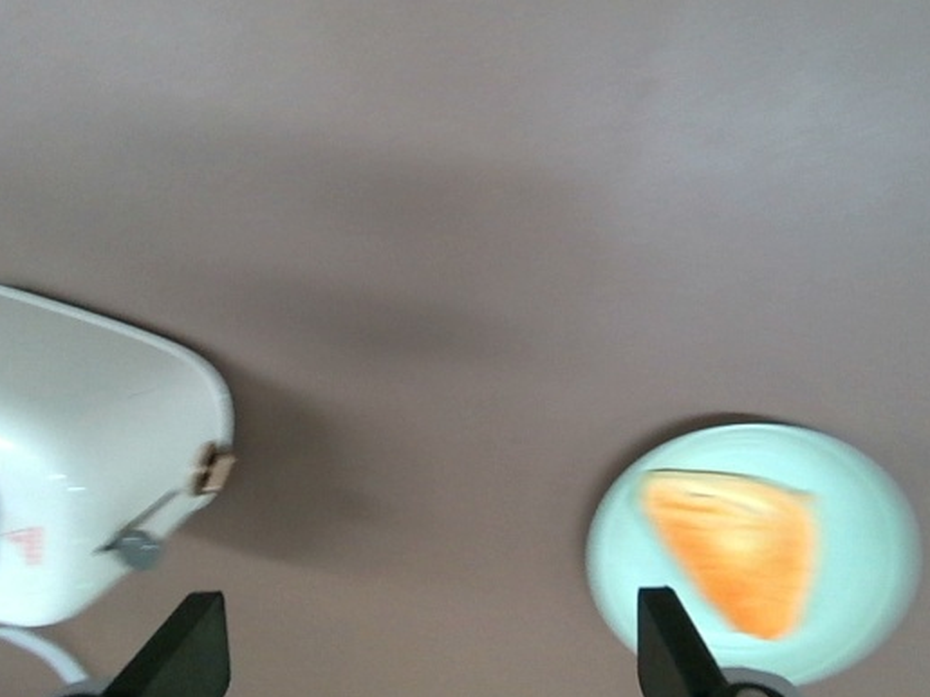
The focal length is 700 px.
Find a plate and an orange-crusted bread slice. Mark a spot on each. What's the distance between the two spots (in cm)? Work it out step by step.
Plate: pixel (620, 542), depth ≈ 47.5 cm
Orange-crusted bread slice: pixel (735, 546), depth ≈ 43.2 cm
Difference across the image ≈ 6.4 cm
Depth difference = 47.5 − 43.2 = 4.3 cm
Straight-line distance = √(difference across the image² + depth difference²) = √(6.4² + 4.3²) = 7.7 cm
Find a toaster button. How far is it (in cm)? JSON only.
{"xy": [134, 546], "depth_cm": 37.4}
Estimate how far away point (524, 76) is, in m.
0.418
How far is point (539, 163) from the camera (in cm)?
43.0
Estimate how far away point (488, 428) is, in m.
0.480
